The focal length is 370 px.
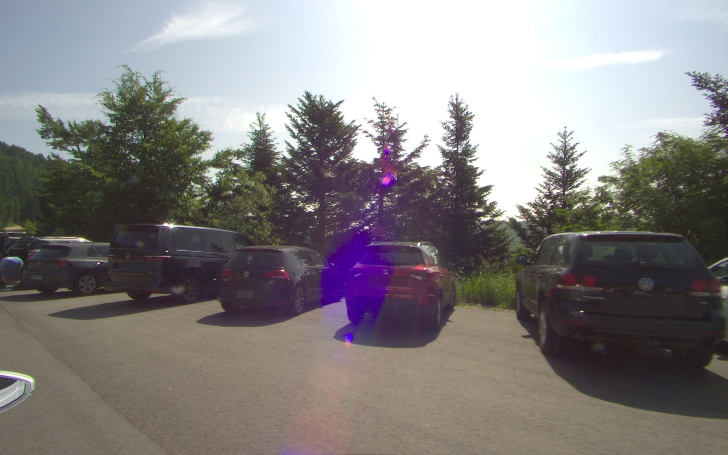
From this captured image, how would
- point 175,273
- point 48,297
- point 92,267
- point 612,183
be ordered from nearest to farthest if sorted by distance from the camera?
point 175,273 → point 48,297 → point 92,267 → point 612,183

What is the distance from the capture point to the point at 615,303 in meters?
4.32

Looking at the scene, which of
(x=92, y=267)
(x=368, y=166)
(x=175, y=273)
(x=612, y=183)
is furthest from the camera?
(x=368, y=166)

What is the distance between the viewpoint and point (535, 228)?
17789 millimetres

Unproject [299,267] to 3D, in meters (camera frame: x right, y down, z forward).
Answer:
(-1.41, 0.69, 8.07)

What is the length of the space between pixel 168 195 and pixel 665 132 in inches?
767

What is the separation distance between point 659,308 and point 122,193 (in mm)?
19084

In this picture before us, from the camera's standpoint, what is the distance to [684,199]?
30.6 ft

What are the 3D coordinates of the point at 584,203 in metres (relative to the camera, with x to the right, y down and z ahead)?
(7.55, -1.02, 12.80)

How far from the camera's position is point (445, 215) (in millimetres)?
17732

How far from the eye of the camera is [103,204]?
1911cm

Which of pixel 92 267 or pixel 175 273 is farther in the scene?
pixel 92 267

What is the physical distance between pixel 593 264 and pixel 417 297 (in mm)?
2582

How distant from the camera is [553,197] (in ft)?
58.9

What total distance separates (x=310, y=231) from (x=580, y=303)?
11.5 metres

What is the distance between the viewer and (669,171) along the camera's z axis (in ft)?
33.2

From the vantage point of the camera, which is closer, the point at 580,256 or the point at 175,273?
the point at 580,256

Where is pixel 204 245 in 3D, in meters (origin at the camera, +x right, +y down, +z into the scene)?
(-4.21, 0.27, 9.76)

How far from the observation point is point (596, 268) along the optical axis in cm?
458

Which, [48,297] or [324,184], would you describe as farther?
[324,184]

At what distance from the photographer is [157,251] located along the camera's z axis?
856cm

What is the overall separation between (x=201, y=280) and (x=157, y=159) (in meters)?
13.9

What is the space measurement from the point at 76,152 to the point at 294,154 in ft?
56.5
